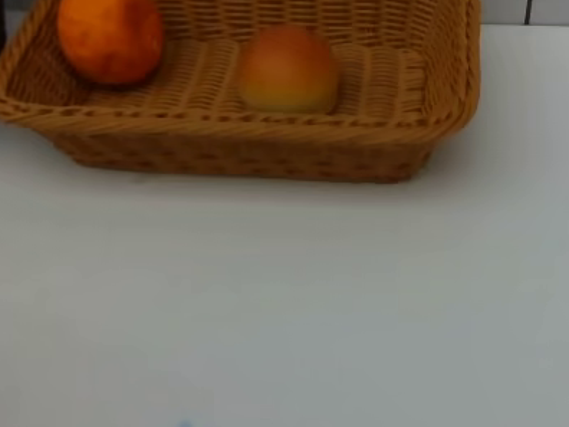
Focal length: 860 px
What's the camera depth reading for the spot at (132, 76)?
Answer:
Maybe 23.9in.
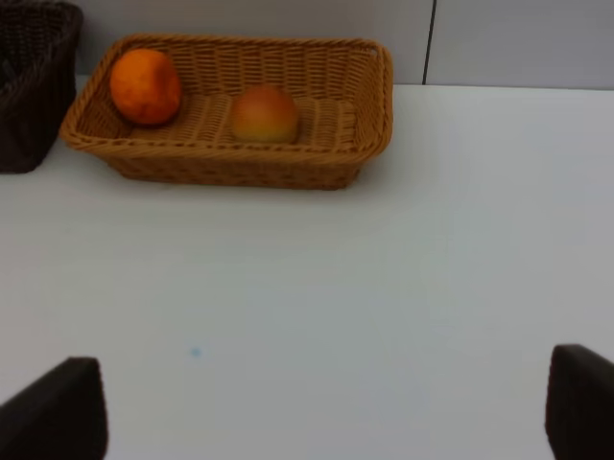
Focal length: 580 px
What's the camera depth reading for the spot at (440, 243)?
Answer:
Maybe 19.5in.
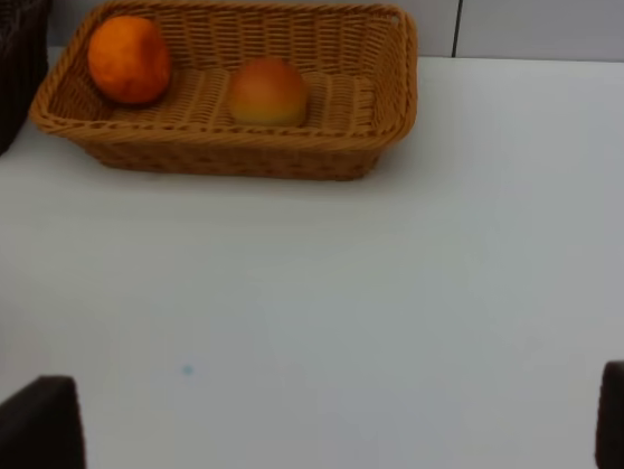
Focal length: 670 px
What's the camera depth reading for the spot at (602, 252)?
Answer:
Maybe 19.0in.
